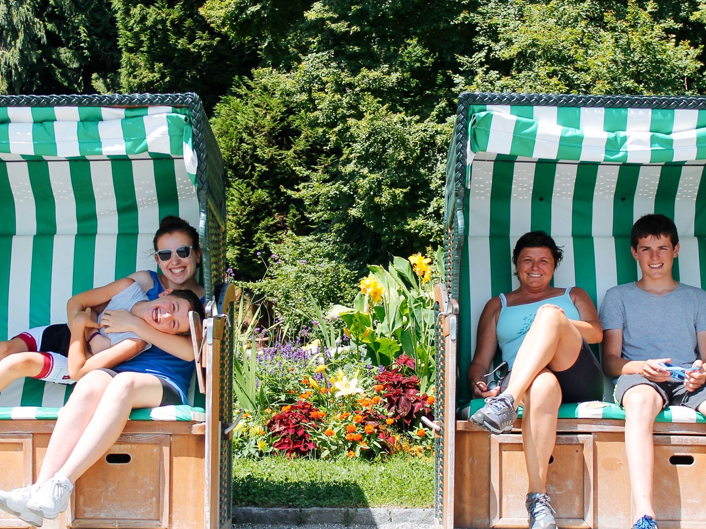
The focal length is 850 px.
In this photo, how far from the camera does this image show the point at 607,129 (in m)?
3.57

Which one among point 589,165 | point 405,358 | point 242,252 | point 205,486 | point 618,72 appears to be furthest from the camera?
point 242,252

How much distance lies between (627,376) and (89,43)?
16104 millimetres

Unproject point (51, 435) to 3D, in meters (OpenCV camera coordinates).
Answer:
(-1.23, 0.70, 3.46)

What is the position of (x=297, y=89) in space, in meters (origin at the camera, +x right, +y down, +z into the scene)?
(-0.77, -2.41, 11.76)

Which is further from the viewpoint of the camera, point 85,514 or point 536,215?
point 536,215

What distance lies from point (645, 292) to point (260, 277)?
28.7 ft

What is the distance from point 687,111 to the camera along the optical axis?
11.7ft

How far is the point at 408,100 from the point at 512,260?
24.5 ft

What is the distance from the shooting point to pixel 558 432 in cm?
353

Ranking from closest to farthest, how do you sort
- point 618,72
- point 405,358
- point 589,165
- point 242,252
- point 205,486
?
1. point 205,486
2. point 589,165
3. point 405,358
4. point 618,72
5. point 242,252

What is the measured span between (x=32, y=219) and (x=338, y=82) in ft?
24.6

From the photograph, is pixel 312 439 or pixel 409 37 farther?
pixel 409 37

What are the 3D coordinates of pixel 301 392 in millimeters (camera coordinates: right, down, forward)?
(-320, 792, 5273)

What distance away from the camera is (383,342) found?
552 centimetres

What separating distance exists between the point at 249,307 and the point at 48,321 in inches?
111

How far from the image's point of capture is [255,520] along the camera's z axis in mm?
3902

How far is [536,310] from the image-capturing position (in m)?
3.99

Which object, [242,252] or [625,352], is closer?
[625,352]

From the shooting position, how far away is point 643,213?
14.8 ft

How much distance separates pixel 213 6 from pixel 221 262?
1094 cm

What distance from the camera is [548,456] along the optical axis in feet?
11.2

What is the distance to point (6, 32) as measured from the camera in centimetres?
1629
